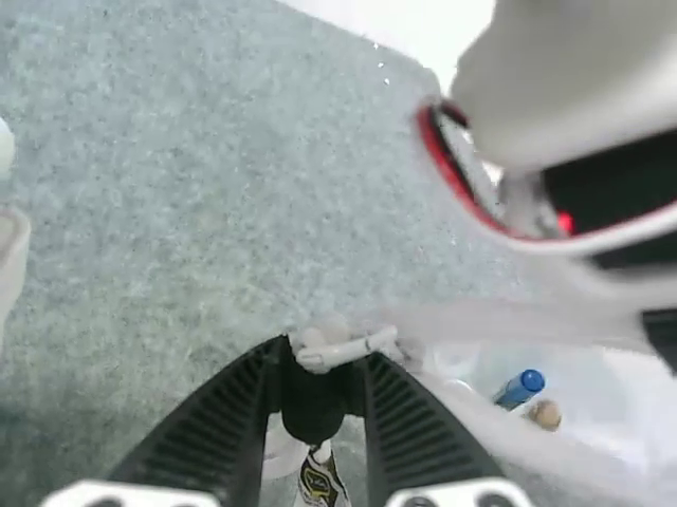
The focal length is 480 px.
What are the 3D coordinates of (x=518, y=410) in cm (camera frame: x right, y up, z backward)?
(11.8, -10.7, -32.8)

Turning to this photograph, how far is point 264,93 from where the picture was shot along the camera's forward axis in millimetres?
376

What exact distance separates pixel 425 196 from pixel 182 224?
0.22 metres

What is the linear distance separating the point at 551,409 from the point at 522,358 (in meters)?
0.04

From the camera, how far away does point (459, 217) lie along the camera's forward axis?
16.75 inches

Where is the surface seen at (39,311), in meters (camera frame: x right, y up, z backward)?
(-0.134, -0.025, -0.209)

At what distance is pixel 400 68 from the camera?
533 mm

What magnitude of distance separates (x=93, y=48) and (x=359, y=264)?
224 millimetres

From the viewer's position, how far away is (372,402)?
4.14 inches

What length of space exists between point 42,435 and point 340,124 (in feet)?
1.01

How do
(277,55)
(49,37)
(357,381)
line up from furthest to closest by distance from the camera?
(277,55), (49,37), (357,381)

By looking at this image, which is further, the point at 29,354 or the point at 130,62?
the point at 130,62

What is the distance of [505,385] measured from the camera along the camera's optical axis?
0.33m

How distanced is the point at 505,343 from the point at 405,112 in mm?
251

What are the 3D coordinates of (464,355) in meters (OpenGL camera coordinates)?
(0.081, -0.070, -0.330)

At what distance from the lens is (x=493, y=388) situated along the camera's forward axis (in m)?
0.33

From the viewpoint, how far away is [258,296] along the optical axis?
0.884ft

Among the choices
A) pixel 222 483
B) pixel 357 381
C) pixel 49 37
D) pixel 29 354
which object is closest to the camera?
pixel 222 483

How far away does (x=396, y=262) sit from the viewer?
1.134ft

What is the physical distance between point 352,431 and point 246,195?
15.7 centimetres

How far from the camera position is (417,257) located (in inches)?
14.24

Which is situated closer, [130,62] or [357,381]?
[357,381]

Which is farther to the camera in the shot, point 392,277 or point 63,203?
point 392,277
